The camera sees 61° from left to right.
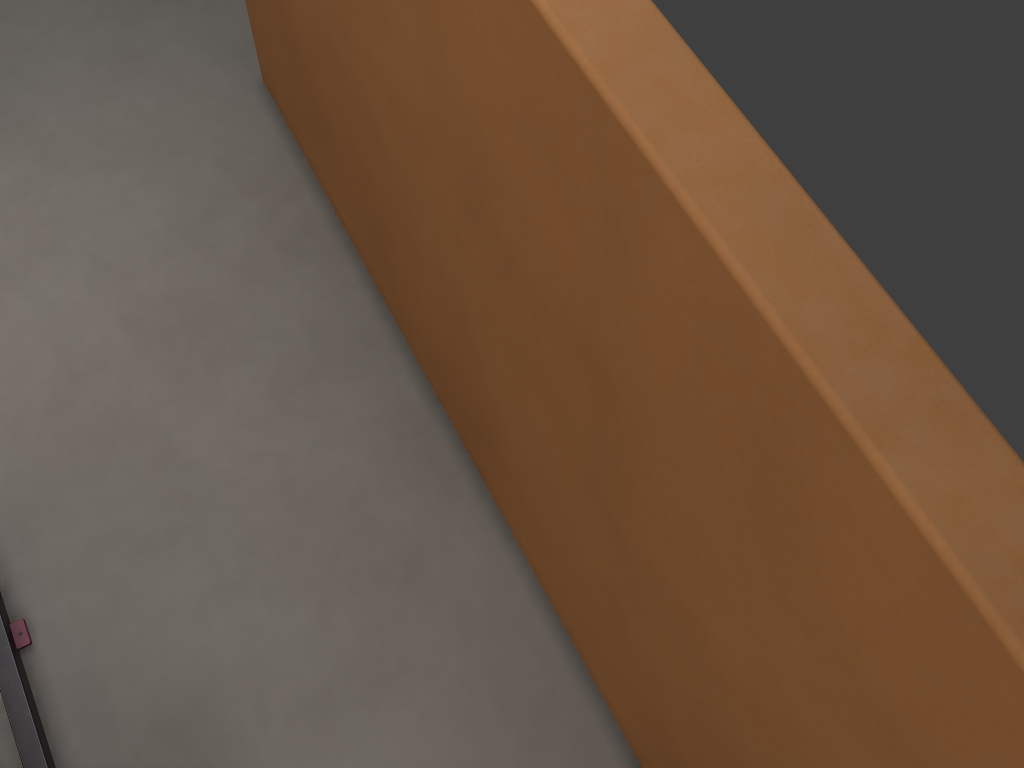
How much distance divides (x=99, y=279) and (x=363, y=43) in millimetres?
1129

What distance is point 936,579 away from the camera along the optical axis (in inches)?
27.45

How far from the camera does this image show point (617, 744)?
1861 millimetres

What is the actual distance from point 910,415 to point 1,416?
202.7 centimetres

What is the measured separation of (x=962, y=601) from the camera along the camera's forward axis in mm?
679

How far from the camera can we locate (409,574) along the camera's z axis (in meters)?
1.975

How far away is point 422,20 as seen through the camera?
3.952ft

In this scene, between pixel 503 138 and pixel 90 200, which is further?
pixel 90 200

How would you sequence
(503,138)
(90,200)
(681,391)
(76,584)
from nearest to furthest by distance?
1. (681,391)
2. (503,138)
3. (76,584)
4. (90,200)

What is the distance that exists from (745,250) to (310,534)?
4.795ft

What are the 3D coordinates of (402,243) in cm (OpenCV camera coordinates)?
(-23.2, -29.7, 183.3)

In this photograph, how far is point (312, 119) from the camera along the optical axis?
213.9 cm

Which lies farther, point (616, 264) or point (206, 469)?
point (206, 469)

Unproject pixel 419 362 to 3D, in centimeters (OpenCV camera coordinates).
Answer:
(-23.3, -5.4, 218.3)

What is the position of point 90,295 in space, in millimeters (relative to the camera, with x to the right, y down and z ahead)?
(-1071, -225, 2202)

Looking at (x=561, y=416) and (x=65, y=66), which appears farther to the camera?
(x=65, y=66)

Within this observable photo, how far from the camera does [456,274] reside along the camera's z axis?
5.138 ft

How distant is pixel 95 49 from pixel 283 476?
147.2 centimetres

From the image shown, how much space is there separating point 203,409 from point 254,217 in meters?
0.573

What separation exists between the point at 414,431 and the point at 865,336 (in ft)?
4.868

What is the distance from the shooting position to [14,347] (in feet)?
6.963

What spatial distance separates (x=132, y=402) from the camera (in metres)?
2.090

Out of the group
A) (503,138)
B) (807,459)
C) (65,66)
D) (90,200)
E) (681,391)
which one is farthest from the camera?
(65,66)
